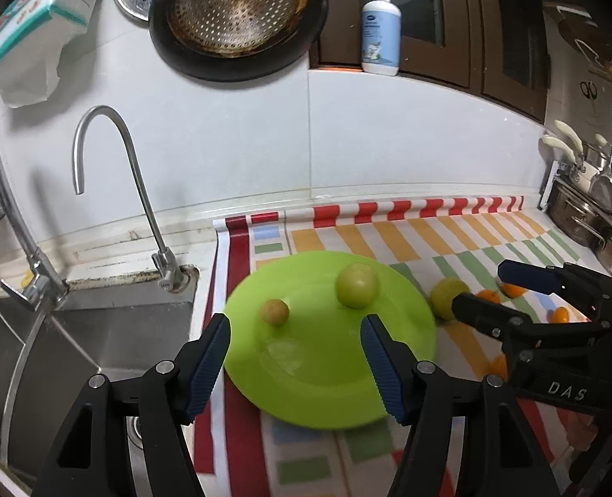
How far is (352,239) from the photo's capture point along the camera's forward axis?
38.6 cm

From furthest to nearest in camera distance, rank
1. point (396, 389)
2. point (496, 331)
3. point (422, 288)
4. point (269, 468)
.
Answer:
point (422, 288) > point (269, 468) > point (496, 331) > point (396, 389)

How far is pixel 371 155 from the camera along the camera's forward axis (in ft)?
1.240

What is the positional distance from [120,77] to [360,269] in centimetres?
41.0

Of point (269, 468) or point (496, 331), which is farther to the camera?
point (269, 468)

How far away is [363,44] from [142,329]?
0.527m

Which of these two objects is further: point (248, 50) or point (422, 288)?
point (422, 288)

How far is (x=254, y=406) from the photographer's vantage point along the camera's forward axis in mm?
185

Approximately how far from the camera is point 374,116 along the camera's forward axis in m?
0.337

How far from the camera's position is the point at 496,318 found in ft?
0.329

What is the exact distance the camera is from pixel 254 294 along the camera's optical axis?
27.6 cm

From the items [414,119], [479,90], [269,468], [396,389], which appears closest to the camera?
[396,389]

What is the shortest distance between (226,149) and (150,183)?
0.132 meters

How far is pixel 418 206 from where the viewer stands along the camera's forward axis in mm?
418

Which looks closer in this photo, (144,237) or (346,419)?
(346,419)

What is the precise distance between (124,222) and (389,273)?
421 mm

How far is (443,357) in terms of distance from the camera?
217 mm

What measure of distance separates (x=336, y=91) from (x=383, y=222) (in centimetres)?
23.2

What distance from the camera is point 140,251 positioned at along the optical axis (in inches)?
14.42

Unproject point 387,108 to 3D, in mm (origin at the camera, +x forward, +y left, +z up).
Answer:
(332, -128, 217)

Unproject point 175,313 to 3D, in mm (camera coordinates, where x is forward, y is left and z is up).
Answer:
(293, 171, -86)

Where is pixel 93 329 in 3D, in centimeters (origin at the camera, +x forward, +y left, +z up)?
(25.8, 31.1, -11.7)

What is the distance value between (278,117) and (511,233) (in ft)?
1.666
